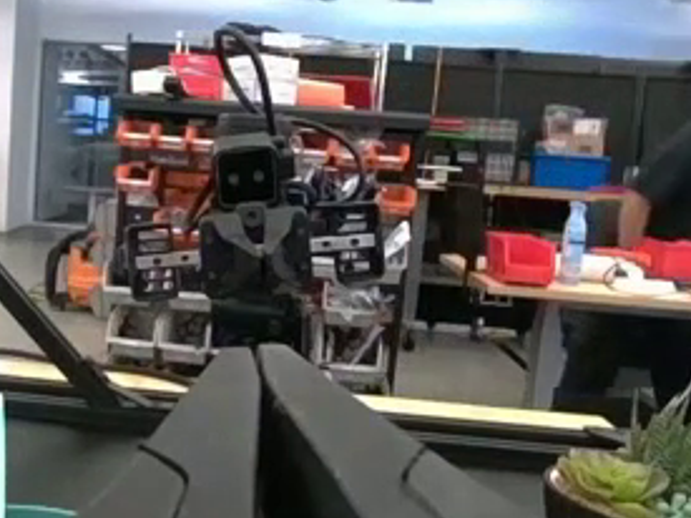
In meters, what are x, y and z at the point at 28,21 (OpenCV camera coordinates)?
(-1.948, -1.473, 4.720)

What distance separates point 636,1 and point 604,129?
109.3 cm

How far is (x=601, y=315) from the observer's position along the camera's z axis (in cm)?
282.4

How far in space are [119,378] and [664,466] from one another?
0.503 m

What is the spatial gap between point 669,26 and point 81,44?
134.26 inches

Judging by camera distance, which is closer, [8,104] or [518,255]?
[518,255]

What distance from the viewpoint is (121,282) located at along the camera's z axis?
2269 millimetres

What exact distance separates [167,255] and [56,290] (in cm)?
168.2

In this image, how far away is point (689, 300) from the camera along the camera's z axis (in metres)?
2.393

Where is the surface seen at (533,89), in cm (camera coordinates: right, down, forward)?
(92.2, -86.7, 441.1)

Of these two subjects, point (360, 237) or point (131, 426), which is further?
point (131, 426)

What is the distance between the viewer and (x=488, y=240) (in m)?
2.478

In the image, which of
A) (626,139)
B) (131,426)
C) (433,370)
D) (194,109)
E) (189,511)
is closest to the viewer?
(189,511)

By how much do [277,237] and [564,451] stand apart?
35.9cm

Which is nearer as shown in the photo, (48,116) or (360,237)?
(360,237)

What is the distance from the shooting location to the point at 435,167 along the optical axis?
8.559 ft

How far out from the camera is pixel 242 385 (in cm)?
9.0

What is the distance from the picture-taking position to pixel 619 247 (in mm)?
2620

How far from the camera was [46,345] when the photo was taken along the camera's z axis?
715mm

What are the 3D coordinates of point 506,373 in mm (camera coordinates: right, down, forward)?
(654, 487, 3704)

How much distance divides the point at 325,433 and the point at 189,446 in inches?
0.53

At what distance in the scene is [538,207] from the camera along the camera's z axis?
3.966 meters

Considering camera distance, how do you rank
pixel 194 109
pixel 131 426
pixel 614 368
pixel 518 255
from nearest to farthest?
pixel 131 426 < pixel 194 109 < pixel 518 255 < pixel 614 368
